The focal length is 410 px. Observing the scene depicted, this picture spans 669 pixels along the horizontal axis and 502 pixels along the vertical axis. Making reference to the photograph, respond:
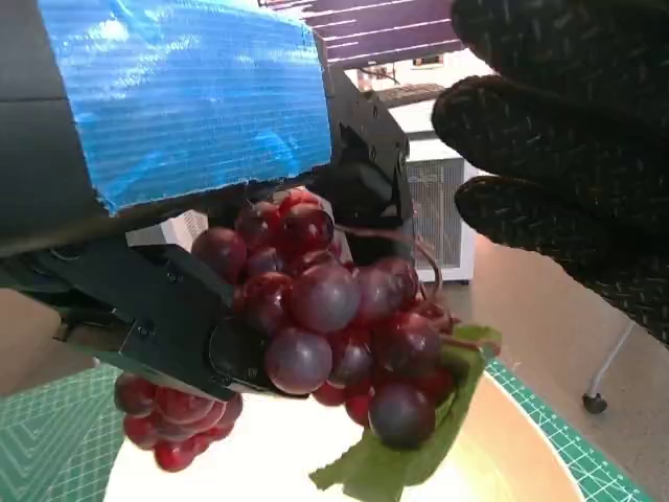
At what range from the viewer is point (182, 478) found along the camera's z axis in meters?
0.24

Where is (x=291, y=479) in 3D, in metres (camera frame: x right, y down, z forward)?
(-0.028, 0.149, 0.270)

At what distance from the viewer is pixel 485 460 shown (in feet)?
0.84

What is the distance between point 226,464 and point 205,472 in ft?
0.05

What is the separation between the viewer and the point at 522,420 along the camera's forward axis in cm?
24.2

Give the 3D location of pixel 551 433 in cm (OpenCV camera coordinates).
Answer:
(15.3, 12.6, 28.5)

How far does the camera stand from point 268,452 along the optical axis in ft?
0.93

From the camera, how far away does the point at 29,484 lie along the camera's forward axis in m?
0.29

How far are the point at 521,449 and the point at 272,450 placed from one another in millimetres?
161

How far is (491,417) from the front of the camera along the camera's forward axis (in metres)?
0.26

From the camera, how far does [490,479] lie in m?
0.25

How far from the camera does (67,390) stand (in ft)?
1.24

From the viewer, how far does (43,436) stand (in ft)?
1.09

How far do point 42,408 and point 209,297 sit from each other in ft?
1.21

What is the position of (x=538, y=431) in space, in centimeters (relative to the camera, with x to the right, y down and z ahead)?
(11.8, 10.2, 23.3)
